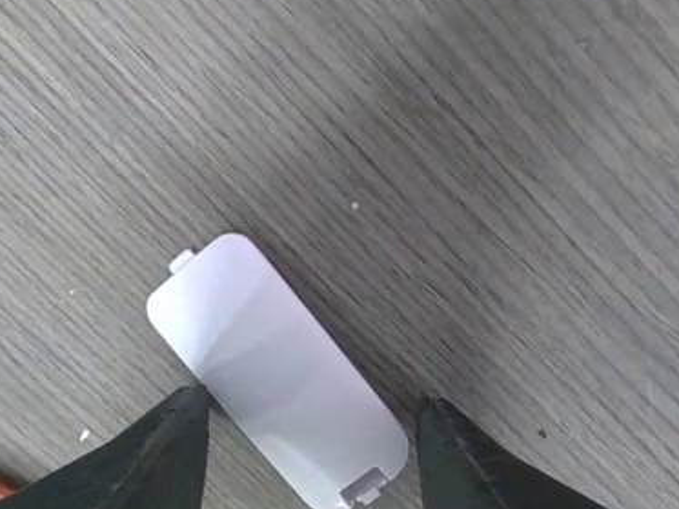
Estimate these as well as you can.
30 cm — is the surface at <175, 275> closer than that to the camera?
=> Yes.
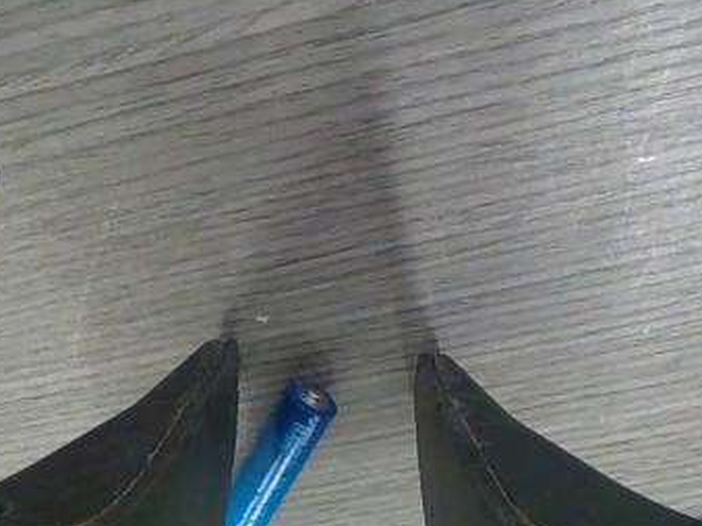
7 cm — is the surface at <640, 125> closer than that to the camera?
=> No.
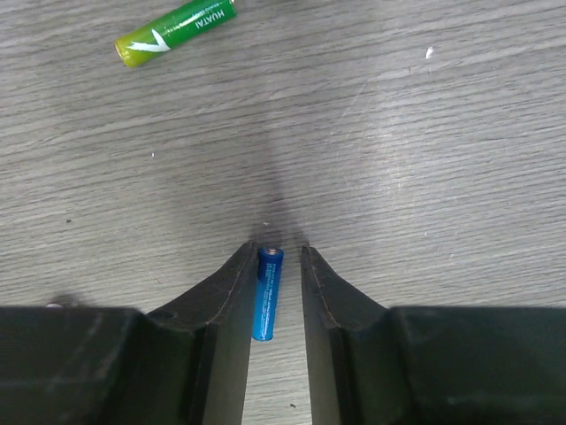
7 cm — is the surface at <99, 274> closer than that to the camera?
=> No.
